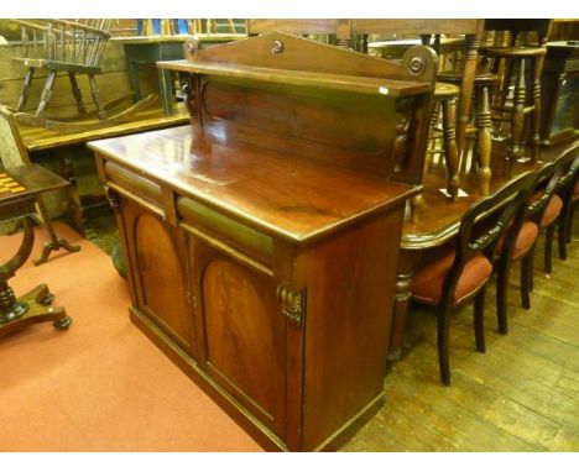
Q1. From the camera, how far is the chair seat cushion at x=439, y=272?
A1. 2.63 m

